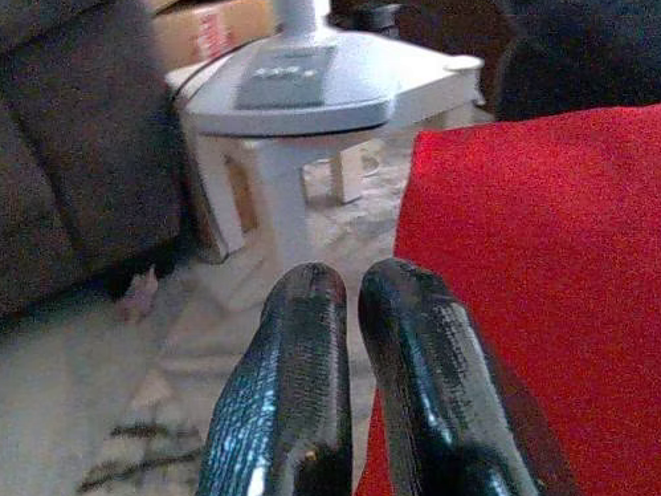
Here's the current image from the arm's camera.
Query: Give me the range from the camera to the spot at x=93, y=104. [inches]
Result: Approximately 30.2 inches
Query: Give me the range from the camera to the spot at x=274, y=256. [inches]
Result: Approximately 28.3 inches
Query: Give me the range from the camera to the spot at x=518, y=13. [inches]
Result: Approximately 14.0 inches
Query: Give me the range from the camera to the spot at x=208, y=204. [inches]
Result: Approximately 35.7 inches
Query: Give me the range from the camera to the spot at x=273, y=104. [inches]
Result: Approximately 23.0 inches
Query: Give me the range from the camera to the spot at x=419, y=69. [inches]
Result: Approximately 29.2 inches
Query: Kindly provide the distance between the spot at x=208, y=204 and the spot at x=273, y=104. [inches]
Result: Approximately 14.4 inches
